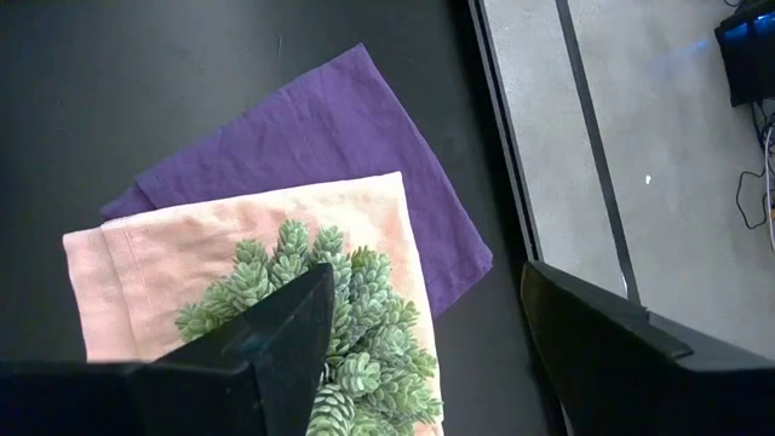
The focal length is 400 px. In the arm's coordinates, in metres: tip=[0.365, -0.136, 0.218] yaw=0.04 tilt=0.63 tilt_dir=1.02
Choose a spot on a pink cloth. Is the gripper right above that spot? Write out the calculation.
Pink cloth: pixel (147, 260)
Spot straight below the gripper: (297, 280)
Offset right in the image: about -0.102 m
Offset up in the image: about 0.012 m
Image right, in the arm's axes = (cos(yaw), sin(yaw)) = (cos(0.04), sin(0.04)) = (0.999, 0.040)
Image up, in the arm's axes = (-sin(yaw), cos(yaw)) = (-0.040, 0.999)
Move = offset right * image right + offset up * image up = -0.102 * (0.999, 0.040) + 0.012 * (-0.040, 0.999) = (-0.102, 0.008) m
Goal = tip + move = (0.365, -0.136) + (-0.102, 0.008) = (0.263, -0.128) m
Distance to move = sqrt((-0.102)^2 + 0.008^2) = 0.102 m
Lined up (within 0.02 m)? 0.102 >= 0.02, so no
